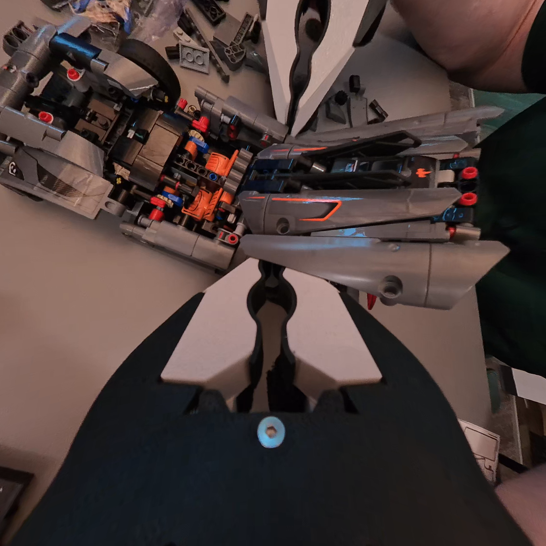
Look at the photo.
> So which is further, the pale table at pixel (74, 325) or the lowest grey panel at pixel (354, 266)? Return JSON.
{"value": "pale table"}
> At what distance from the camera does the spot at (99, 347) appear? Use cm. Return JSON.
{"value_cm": 16.3}
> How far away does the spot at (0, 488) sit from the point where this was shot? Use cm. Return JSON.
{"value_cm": 13.2}
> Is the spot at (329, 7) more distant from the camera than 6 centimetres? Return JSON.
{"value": true}
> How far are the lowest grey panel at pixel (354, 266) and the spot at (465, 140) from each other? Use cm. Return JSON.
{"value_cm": 8.3}
